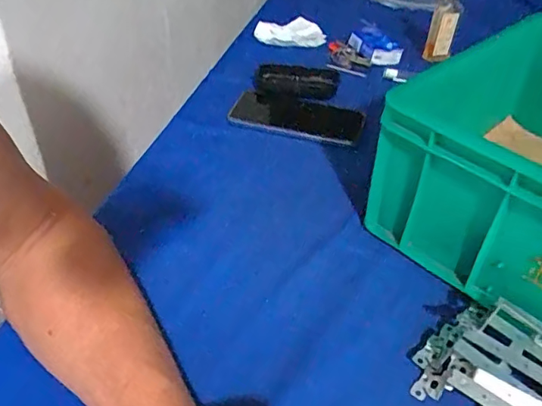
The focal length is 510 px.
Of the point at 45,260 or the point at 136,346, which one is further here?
the point at 45,260

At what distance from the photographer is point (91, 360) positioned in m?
0.32

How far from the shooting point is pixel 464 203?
397mm

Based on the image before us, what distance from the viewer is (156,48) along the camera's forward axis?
104.2 cm

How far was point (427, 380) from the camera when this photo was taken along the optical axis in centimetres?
37.3

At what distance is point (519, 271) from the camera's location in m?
0.39

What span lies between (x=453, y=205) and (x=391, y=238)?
7.9 centimetres

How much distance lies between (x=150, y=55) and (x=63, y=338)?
806 mm

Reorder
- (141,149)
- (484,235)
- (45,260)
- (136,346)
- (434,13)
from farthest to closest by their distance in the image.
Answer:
(141,149), (434,13), (484,235), (45,260), (136,346)

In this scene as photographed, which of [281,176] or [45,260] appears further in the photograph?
[281,176]

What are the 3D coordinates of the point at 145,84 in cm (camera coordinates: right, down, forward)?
(-25.5, -24.1, 102.8)

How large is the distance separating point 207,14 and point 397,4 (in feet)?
1.49

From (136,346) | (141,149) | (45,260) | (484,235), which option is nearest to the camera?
(136,346)

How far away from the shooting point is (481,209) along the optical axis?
389 mm

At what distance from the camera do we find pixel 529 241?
37.0 centimetres

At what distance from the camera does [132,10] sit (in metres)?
1.00

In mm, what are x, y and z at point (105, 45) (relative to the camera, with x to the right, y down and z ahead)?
(-331, -316, 1011)

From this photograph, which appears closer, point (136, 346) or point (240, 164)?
point (136, 346)

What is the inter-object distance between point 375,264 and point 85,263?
254 millimetres

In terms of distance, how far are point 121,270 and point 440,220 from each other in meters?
0.26

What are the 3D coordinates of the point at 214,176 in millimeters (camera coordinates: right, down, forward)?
(-64, -29, 569)

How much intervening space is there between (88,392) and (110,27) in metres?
0.85

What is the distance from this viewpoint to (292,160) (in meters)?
0.57
